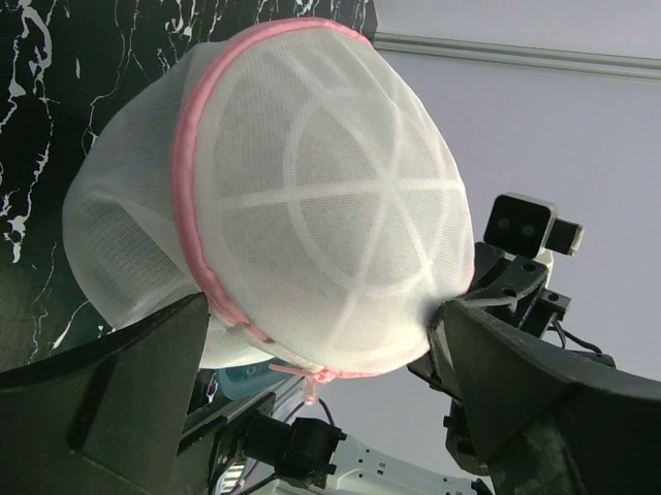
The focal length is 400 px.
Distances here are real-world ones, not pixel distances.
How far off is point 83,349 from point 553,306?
26.1cm

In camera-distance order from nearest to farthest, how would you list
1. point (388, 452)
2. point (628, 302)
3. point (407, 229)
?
1. point (407, 229)
2. point (628, 302)
3. point (388, 452)

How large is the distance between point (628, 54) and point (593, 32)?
0.097 metres

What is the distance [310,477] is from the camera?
1.790 feet

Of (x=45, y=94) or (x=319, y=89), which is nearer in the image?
(x=319, y=89)

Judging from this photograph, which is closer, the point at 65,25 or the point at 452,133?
the point at 65,25

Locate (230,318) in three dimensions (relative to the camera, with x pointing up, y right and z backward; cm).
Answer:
(-2.4, -3.7, -14.6)

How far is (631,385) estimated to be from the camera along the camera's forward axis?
0.070 m

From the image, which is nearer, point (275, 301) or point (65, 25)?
point (275, 301)

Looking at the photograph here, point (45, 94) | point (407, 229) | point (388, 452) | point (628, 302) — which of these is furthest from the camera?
point (388, 452)

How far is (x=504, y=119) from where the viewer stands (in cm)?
82.5

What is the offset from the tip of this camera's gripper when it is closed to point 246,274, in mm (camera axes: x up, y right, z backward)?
(11, -29, 5)

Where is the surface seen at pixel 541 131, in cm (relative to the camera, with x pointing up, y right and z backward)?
(24.3, 42.3, -80.6)

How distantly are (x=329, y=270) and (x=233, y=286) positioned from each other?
3.6cm

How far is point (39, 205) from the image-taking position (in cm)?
22.7

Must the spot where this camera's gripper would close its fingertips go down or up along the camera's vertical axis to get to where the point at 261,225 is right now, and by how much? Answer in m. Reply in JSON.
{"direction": "up", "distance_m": 0.029}

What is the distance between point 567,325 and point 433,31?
0.657 metres

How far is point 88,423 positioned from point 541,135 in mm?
909

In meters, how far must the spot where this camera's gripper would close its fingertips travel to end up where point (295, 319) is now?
0.013

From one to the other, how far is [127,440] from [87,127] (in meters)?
0.221

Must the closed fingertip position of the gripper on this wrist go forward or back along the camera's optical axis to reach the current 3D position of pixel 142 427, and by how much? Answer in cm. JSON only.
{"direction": "back", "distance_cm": 5.2}

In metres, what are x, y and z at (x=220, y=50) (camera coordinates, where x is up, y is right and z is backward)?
(0.076, -0.042, -0.150)

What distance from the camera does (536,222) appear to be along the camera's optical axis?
0.285m

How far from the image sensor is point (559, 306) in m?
0.257

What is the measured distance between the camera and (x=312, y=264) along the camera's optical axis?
0.491 ft

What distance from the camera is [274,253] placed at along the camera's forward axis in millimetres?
146

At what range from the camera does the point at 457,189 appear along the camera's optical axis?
7.58 inches
